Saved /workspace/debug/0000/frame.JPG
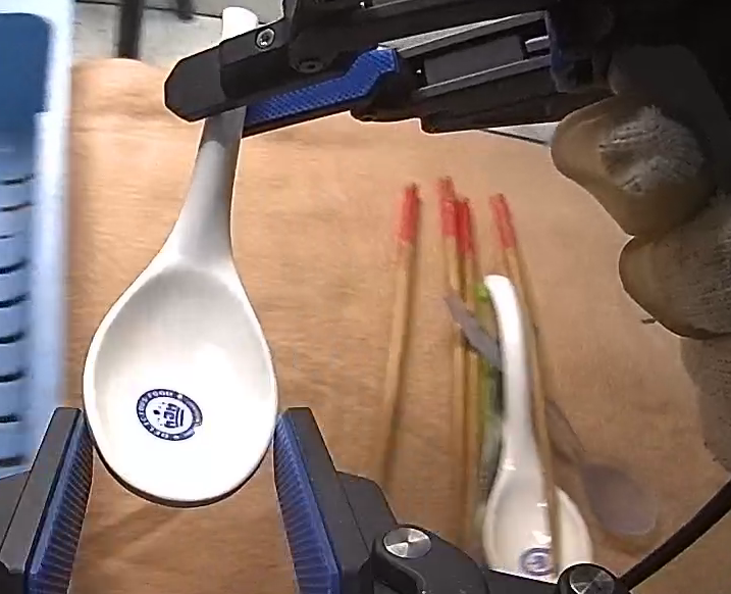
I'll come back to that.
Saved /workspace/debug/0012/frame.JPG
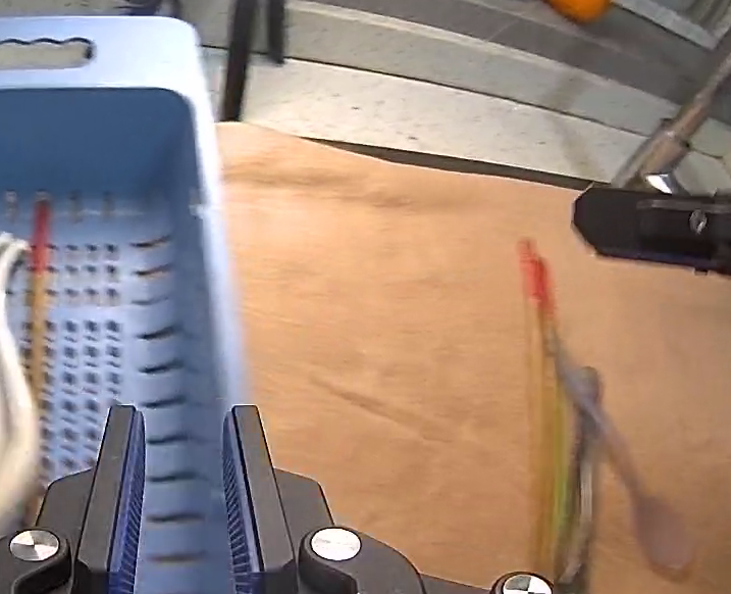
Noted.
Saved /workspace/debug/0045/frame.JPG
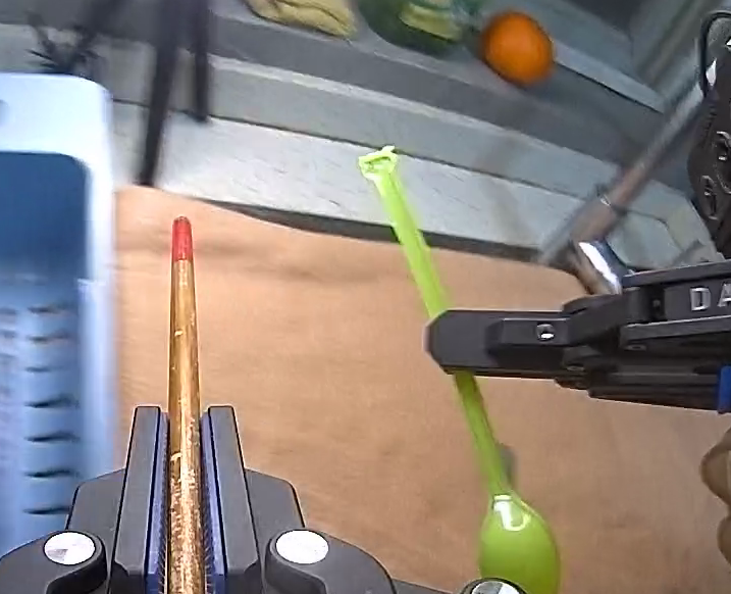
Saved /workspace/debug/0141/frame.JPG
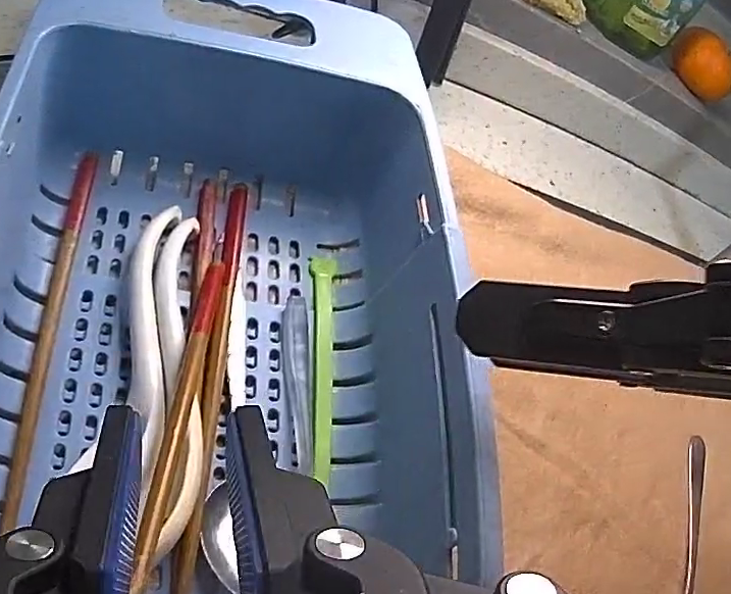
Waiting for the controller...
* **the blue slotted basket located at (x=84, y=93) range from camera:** 9.3 inches
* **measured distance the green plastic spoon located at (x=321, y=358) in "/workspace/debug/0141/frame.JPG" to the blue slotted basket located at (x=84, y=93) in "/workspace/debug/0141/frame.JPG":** 5.9 inches
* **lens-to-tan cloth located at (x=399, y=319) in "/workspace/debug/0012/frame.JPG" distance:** 12.0 inches
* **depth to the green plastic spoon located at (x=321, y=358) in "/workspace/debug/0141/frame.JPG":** 10.1 inches
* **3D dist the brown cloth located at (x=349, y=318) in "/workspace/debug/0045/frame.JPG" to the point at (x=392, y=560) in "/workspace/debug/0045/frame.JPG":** 5.1 inches
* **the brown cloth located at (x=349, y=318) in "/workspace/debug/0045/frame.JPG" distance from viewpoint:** 13.2 inches
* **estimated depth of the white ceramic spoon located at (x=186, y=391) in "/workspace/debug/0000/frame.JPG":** 4.8 inches
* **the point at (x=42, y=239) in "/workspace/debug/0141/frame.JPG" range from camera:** 9.0 inches
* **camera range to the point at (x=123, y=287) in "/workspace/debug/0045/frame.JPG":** 10.8 inches
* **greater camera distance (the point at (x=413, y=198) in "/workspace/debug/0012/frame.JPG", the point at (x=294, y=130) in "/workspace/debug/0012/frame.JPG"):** the point at (x=294, y=130) in "/workspace/debug/0012/frame.JPG"
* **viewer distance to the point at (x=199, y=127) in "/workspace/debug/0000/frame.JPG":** 11.2 inches
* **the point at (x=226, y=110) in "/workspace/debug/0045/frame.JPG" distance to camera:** 17.6 inches
